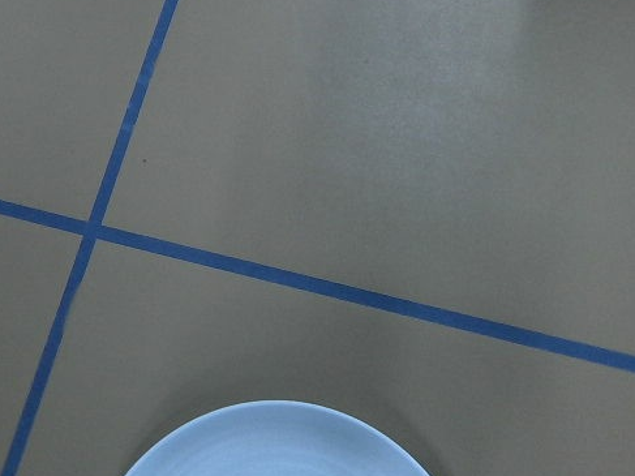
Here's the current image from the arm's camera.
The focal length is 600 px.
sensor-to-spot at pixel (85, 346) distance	40.2 cm.
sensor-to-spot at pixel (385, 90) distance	43.2 cm.
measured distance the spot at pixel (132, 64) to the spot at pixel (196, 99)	5.8 cm.
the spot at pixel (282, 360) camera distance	39.7 cm.
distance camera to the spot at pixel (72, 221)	42.0 cm.
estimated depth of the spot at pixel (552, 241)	40.6 cm.
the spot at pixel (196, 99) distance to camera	43.5 cm.
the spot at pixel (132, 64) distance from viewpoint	44.3 cm.
